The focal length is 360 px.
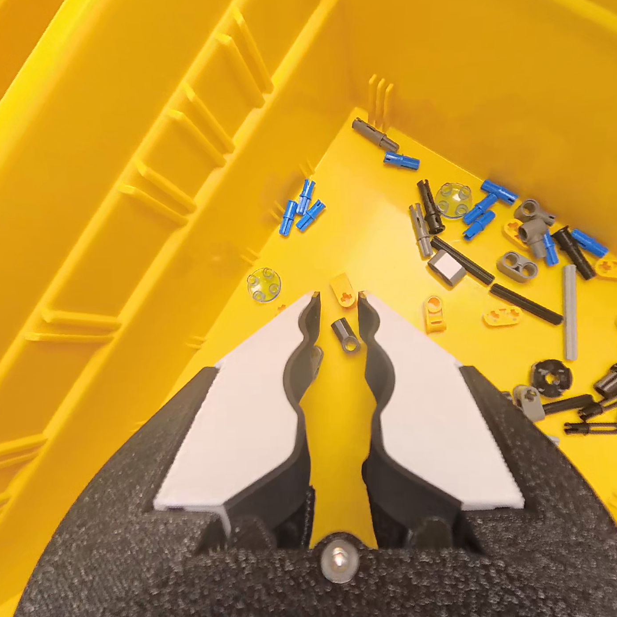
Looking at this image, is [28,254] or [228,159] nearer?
[28,254]

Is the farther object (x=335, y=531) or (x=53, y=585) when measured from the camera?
(x=335, y=531)

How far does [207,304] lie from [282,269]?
36 mm

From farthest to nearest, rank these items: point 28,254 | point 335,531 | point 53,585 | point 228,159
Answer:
1. point 335,531
2. point 228,159
3. point 28,254
4. point 53,585

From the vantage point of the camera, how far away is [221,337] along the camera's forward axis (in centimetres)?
16.9

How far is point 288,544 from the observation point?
0.493 ft

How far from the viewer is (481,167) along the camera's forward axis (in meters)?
0.146

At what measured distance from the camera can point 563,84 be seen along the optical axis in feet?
0.317

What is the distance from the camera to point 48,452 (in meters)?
0.130

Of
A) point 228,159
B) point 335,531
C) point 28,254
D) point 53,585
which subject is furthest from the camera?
point 335,531

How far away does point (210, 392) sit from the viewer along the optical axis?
8.8 centimetres

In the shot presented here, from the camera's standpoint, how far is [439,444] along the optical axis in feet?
0.228

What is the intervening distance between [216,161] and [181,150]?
1.3cm

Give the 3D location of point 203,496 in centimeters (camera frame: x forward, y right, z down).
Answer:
(6.4, -1.8, 3.4)

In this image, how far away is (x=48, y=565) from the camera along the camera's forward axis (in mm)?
56

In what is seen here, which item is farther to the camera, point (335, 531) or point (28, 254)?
point (335, 531)

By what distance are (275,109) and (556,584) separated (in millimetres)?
142

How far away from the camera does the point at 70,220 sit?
9.6 centimetres

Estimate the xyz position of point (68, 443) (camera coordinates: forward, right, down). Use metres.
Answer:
(0.136, -0.086, 0.050)

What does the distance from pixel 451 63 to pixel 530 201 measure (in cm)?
6.2

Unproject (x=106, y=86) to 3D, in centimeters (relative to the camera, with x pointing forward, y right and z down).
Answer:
(8.6, -4.3, -4.8)

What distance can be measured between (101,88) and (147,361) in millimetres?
94

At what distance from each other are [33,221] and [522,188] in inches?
6.36
